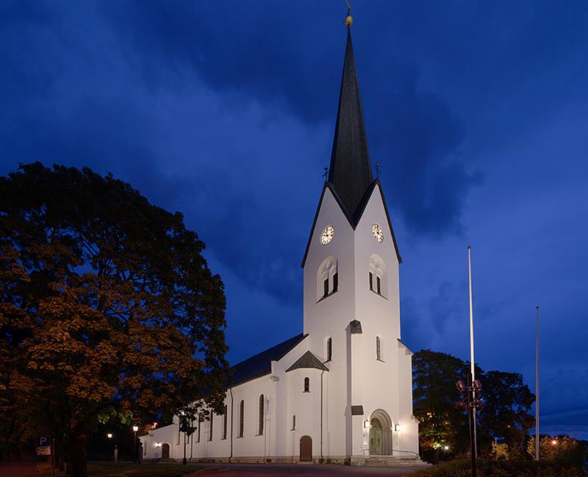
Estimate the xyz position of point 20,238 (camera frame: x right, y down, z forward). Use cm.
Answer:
(-1086, 0, 2277)

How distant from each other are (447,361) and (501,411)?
10.2 m

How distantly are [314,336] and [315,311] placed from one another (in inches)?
82.6

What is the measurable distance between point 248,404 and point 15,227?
29231mm

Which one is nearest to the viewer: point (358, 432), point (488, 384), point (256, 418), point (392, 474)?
point (392, 474)

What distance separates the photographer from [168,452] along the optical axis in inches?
2552

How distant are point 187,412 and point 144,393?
414cm

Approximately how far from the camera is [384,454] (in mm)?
40094

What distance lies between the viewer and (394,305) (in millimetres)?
45406

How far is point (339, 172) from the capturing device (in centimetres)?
4878

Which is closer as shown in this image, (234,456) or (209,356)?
(209,356)

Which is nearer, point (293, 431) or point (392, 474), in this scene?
point (392, 474)

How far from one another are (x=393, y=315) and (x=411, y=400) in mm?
6464

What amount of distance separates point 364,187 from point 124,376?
28.3 m

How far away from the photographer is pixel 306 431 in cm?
4050

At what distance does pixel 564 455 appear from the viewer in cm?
3397

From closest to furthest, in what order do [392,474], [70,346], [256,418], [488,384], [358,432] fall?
1. [70,346]
2. [392,474]
3. [358,432]
4. [256,418]
5. [488,384]

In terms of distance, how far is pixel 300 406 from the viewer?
41156 mm

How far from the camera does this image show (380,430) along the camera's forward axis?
1598 inches

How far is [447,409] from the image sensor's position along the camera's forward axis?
53.8 meters

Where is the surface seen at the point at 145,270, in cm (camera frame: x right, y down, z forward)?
(-663, 145, 2567)

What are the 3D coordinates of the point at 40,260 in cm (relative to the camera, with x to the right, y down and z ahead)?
(-1025, 89, 2323)

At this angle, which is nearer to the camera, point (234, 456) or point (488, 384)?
point (234, 456)
